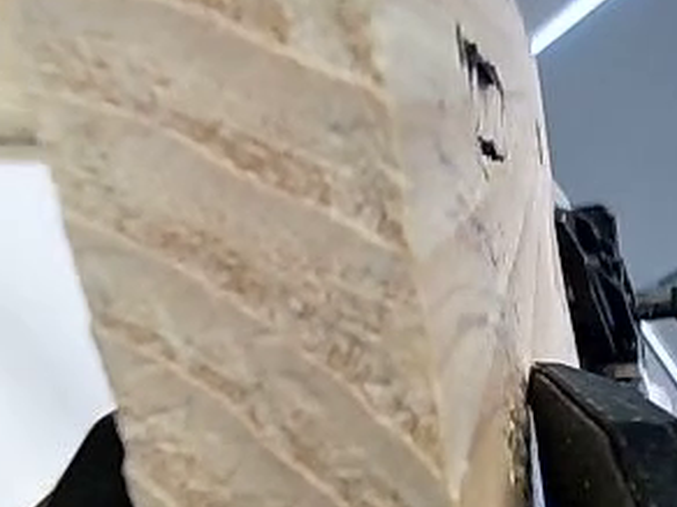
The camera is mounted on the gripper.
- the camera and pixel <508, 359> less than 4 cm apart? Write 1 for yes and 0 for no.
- 0
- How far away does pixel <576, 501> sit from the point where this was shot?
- approx. 7.0 cm
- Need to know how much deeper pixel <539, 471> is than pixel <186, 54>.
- approx. 2.4 cm
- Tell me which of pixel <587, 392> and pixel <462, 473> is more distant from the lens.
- pixel <587, 392>
